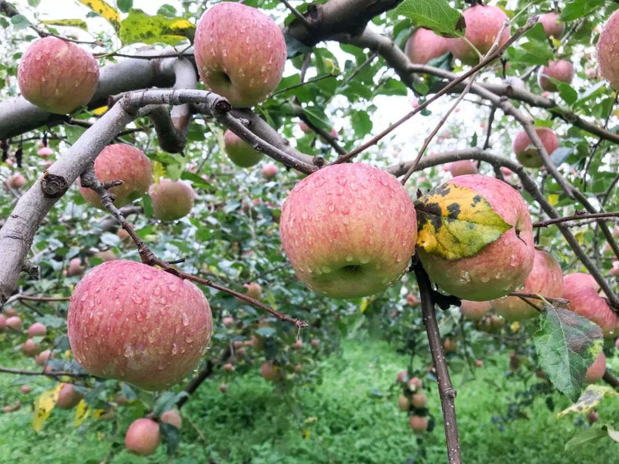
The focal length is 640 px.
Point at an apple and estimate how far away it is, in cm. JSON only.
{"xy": [138, 324], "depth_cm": 38.4}
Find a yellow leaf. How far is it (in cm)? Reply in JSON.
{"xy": [457, 221], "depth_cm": 36.3}
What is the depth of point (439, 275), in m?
0.376
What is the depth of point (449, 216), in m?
0.366
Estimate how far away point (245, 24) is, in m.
0.514
